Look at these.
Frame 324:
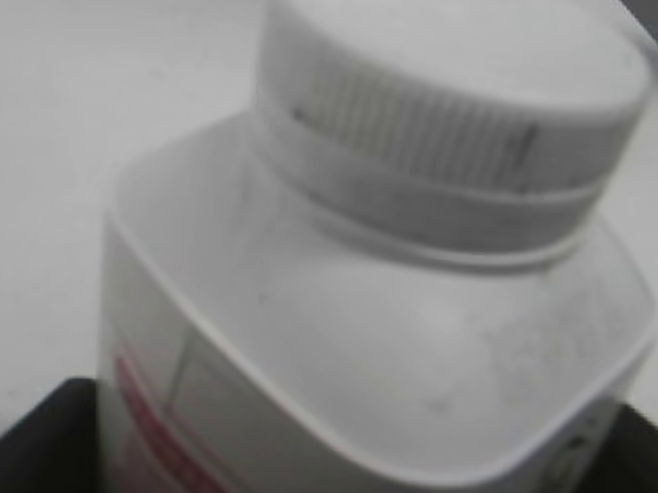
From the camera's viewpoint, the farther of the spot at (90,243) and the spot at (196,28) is the spot at (196,28).
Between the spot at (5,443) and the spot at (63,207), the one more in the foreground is the spot at (5,443).
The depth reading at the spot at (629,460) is 3.7in.
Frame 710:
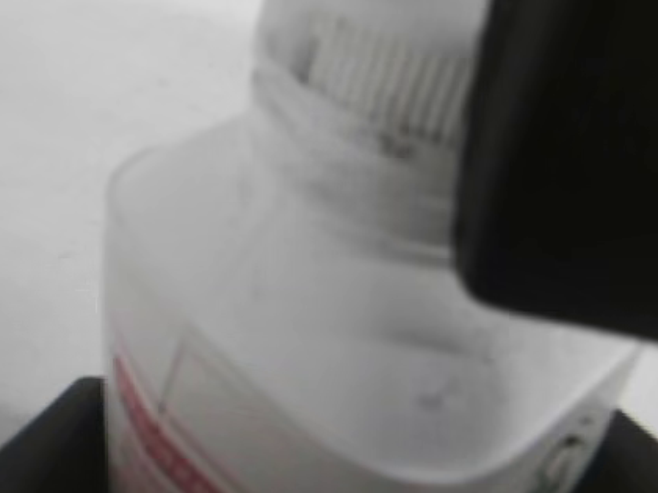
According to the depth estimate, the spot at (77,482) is 4.1in from the camera.
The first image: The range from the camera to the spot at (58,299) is 7.7in.
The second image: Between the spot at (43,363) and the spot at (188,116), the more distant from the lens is the spot at (188,116).
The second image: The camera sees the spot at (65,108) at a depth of 10.2in.
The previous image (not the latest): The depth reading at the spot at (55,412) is 4.2in.
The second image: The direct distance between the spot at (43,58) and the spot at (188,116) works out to 2.3in.
